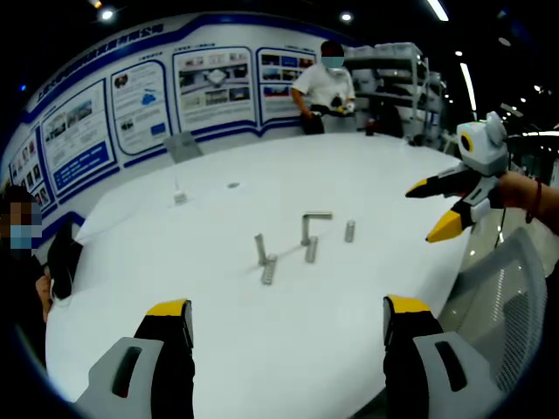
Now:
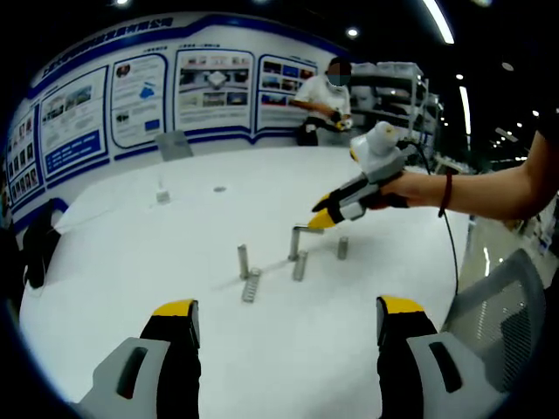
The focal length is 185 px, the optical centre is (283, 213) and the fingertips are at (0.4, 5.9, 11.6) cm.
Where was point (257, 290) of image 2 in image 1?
[274, 274]
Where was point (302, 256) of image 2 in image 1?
[313, 240]
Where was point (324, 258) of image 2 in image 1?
[334, 242]
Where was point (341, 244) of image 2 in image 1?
[349, 228]
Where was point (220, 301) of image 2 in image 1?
[241, 286]
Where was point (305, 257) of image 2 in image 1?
[316, 242]
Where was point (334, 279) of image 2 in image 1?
[343, 260]
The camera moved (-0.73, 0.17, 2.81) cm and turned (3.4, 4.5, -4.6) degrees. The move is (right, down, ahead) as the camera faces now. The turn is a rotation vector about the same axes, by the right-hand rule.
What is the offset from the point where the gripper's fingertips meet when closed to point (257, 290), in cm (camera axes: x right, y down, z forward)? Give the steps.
In image 1: (274, 274)
Lens distortion: small
With the camera's turn undone = (274, 274) rotated by (-3.4, -4.5, 4.6) degrees = (254, 285)
Parallax in y = 285 - 290 = -5 px, too small to triangulate
Estimated depth ~ 23.6 cm
Right of the camera ~ -3.6 cm
Down from the camera ~ 10.5 cm
From the fingertips = (right, down, depth) - fingertips = (-3.6, 10.5, 23.6) - (0.4, 5.9, 11.6) = (-4.0, 4.6, 12.0) cm
Between the fingers? no
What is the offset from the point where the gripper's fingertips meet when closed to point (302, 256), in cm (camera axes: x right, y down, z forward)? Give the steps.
In image 1: (313, 240)
Lens distortion: small
With the camera's turn undone = (313, 240) rotated by (-3.4, -4.5, 4.6) degrees = (296, 253)
Parallax in x = 296 - 302 = -6 px, too small to triangulate
Estimated depth ~ 29.0 cm
Right of the camera = (x - centre x) * depth / focal length = (302 - 283) * 29.0 / 185 = 3.0 cm
Down from the camera = (y - centre y) * depth / focal length = (256 - 213) * 29.0 / 185 = 6.7 cm
From the fingertips = (right, down, depth) - fingertips = (3.0, 6.7, 29.0) - (0.4, 5.9, 11.6) = (2.6, 0.8, 17.4) cm
Between the fingers? no
